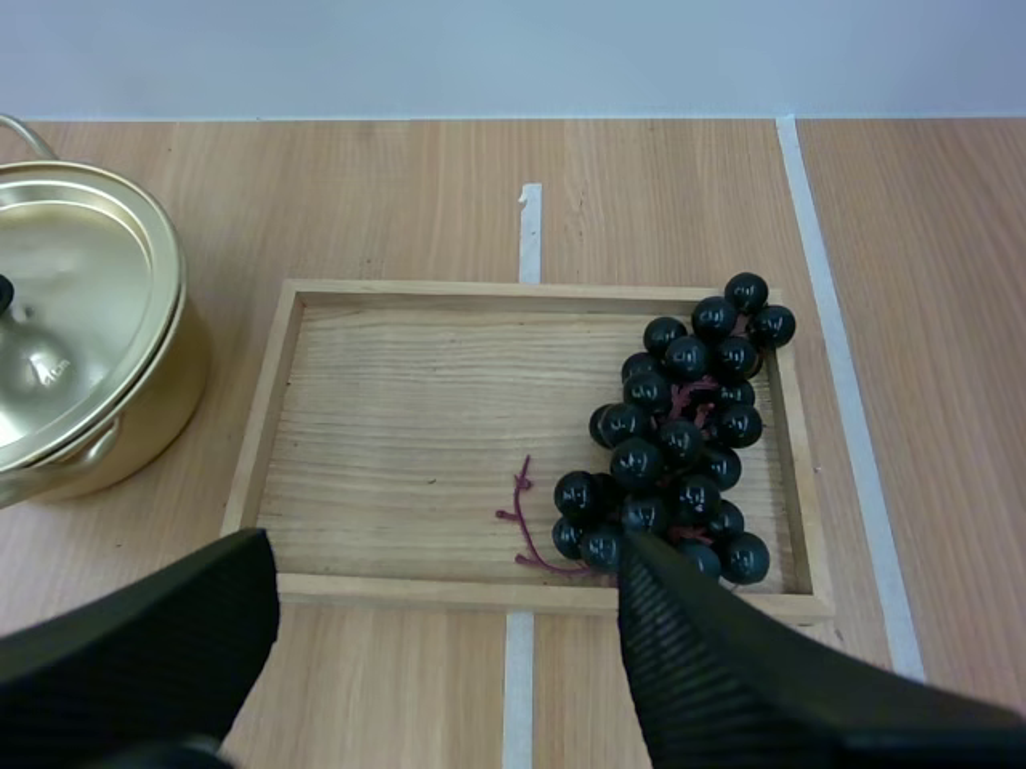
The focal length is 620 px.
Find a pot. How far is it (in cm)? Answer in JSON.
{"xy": [80, 353], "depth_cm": 25.7}
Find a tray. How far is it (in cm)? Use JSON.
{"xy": [401, 441], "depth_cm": 30.3}
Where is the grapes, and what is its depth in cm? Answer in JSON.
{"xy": [682, 433], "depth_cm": 24.8}
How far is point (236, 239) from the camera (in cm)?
37.3
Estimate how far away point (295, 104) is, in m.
0.409
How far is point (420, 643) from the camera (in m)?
0.270
